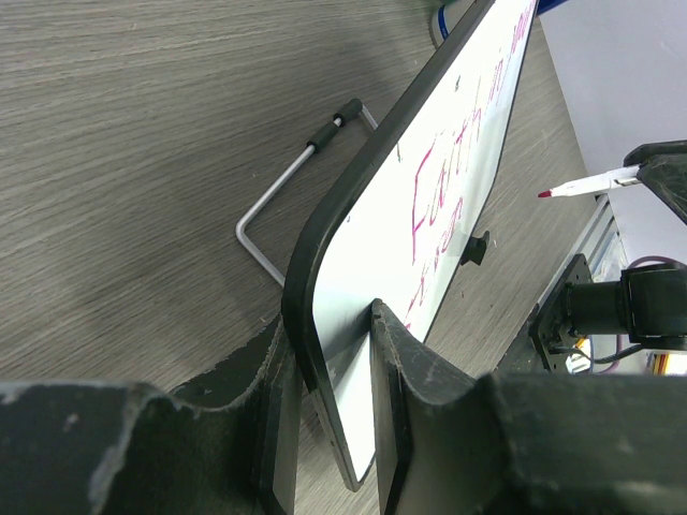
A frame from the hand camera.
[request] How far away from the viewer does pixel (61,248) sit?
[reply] 18.0cm
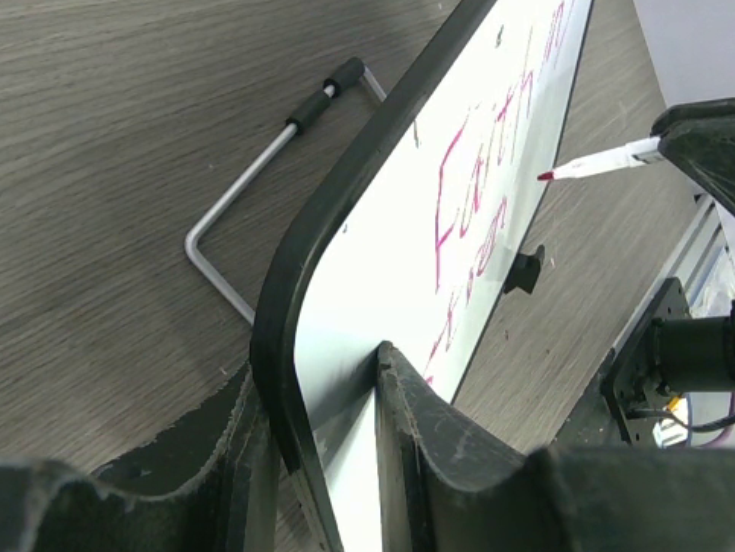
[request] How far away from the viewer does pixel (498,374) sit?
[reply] 37.3cm
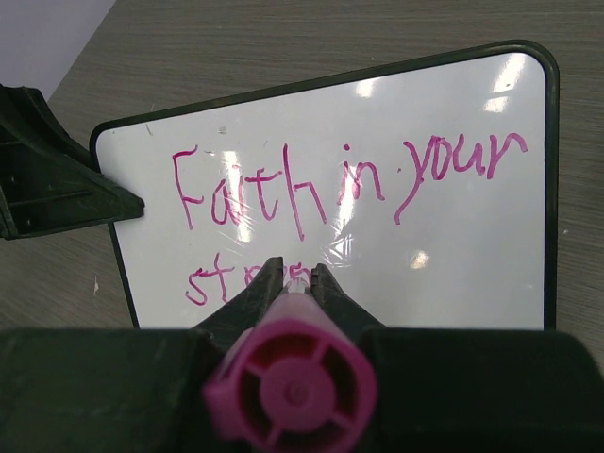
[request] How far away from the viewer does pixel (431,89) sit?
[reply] 18.8cm
